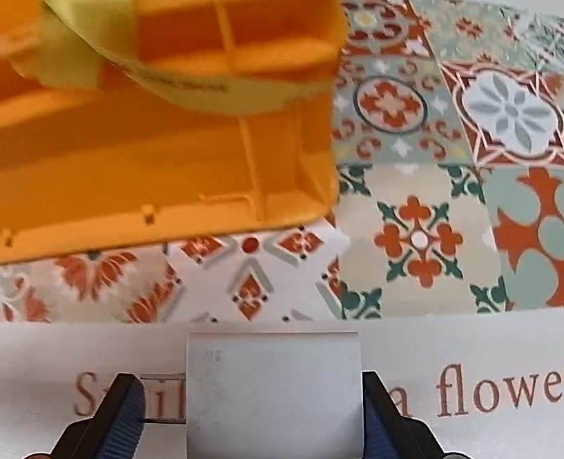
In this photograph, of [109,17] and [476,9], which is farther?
[476,9]

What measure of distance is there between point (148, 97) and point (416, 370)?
0.556 feet

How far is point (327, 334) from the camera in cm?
10.9

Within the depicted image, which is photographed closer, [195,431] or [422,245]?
[195,431]

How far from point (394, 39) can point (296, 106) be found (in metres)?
0.19

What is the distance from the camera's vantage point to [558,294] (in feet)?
0.67

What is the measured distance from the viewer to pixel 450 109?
26.8 centimetres

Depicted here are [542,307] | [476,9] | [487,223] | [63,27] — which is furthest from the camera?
[476,9]

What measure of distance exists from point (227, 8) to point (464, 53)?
26.1 cm

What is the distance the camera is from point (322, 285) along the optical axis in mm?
214

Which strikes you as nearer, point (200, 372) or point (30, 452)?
point (200, 372)

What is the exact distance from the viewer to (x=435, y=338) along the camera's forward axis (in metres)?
0.20

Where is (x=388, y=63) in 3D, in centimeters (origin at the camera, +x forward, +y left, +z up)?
(29.1, -7.9, 12.3)

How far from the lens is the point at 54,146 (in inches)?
6.45

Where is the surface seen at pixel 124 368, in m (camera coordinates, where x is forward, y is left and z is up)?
(0.198, 0.080, -0.070)

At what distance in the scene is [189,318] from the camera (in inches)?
8.24

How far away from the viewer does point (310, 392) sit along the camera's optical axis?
4.01 inches

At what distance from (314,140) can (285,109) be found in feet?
0.15

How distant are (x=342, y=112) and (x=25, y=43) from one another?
7.98 inches

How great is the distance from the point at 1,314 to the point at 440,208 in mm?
268

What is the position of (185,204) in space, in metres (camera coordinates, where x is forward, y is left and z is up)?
(0.220, 0.051, 0.014)

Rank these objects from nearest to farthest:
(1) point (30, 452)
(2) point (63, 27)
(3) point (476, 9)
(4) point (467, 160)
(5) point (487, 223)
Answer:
(2) point (63, 27), (1) point (30, 452), (5) point (487, 223), (4) point (467, 160), (3) point (476, 9)

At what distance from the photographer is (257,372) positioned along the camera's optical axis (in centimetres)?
10.3
